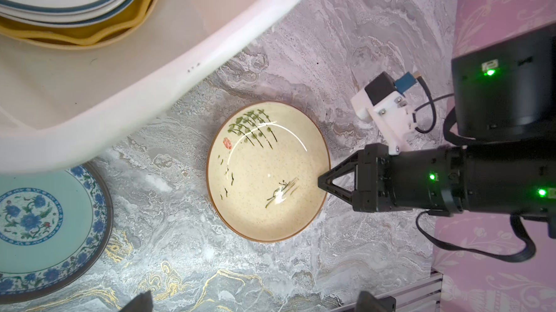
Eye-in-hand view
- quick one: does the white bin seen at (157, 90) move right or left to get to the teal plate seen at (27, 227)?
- Left
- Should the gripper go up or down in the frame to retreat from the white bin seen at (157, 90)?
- Down
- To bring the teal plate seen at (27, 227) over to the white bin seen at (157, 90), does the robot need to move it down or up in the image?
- Up
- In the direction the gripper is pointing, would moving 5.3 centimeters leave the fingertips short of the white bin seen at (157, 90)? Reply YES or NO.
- NO
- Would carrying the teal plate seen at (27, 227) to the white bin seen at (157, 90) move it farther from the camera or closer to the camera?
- Closer
